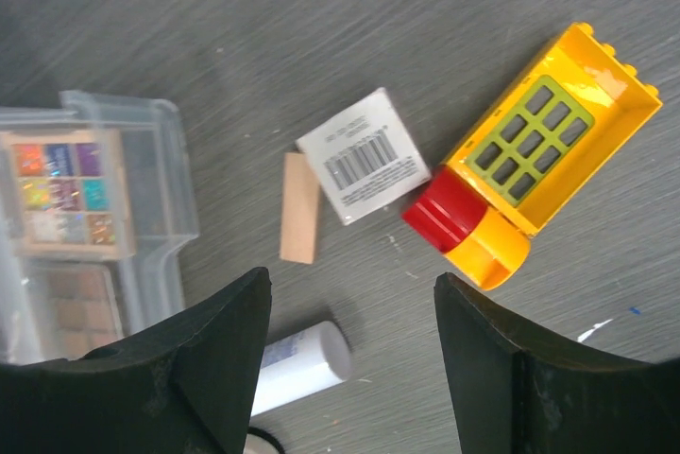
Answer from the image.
<question>How far ahead of the fingertips, in the direction they point, is the small block at (301, 184) in cm?</question>
<answer>approx. 11.5 cm</answer>
<question>In the photo, does the small block at (301, 184) appear to the left of the hand?</question>
<answer>yes</answer>
<question>How far does the TCP still need to travel forward to reach the level of the perforated plate at (546, 122) in cm?</question>
<answer>approx. 12.9 cm</answer>
<question>Where's the perforated plate at (546, 122) relative to the claw, left or right?</question>
<answer>right</answer>
